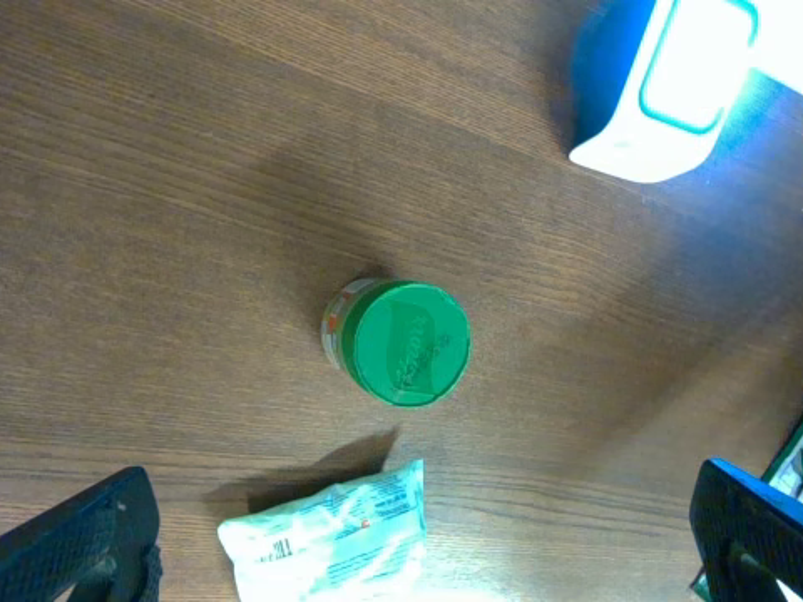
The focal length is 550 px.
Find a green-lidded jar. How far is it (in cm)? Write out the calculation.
Pixel: (405, 341)
Opposite edges: (391, 403), (400, 279)
Size in the image = sqrt((400 - 391)^2 + (403 - 279)^2) = 124 px
Actual size: about 6.3 cm
Depth = focal length * actual size / size in the image = 550 * 6.3 / 124 = 27.9 cm
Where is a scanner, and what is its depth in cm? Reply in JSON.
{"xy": [664, 84], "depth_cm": 35.1}
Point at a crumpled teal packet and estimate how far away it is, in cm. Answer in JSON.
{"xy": [330, 530], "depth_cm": 32.8}
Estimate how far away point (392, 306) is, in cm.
27.5
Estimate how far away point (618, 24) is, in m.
0.384
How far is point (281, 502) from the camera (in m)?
0.343
